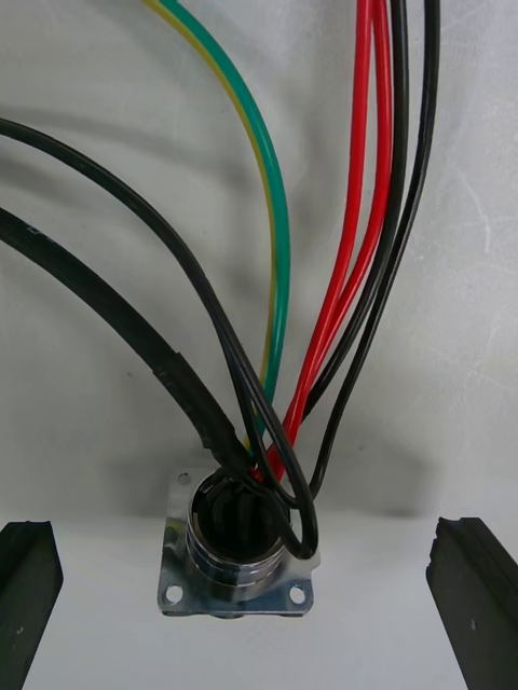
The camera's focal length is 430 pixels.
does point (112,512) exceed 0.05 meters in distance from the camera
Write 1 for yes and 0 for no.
1
